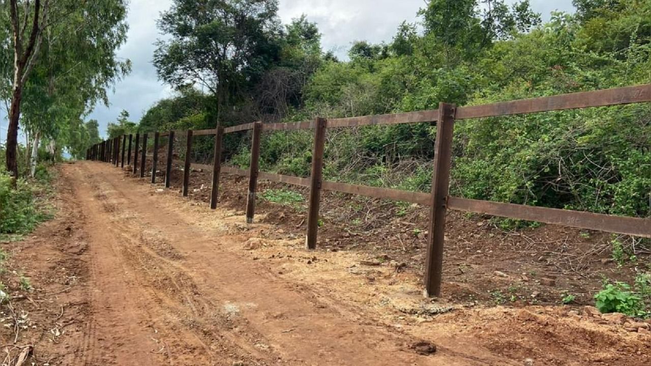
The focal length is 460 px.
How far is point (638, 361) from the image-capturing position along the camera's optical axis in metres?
2.61

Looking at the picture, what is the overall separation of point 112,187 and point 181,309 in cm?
1230

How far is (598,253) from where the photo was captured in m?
5.37

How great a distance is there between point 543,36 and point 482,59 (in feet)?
5.81

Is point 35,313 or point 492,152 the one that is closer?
point 35,313

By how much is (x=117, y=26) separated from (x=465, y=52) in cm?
1465

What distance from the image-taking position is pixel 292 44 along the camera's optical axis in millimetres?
23297

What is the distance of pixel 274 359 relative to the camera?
113 inches

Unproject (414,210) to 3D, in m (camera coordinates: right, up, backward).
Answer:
(1.51, -0.46, -7.79)

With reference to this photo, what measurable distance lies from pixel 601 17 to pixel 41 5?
17022 mm

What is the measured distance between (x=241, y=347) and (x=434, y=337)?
1328 millimetres

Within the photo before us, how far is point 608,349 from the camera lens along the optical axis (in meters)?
2.77

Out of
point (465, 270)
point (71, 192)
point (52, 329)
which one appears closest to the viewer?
point (52, 329)

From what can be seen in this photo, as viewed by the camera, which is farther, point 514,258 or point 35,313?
point 514,258

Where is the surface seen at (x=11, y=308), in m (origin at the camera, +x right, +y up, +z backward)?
(-2.34, -0.94, -3.40)

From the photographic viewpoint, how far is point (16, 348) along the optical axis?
2.82 m

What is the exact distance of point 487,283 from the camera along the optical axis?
4.56 metres

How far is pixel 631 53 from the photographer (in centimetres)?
800

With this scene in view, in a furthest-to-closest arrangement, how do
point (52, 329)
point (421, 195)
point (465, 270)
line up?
point (465, 270) > point (421, 195) > point (52, 329)

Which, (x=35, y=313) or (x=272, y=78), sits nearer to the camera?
(x=35, y=313)

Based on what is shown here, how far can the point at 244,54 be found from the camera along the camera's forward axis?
68.9 ft

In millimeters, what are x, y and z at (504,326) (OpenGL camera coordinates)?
(1241, -997, -3172)

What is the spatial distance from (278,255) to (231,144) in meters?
14.5
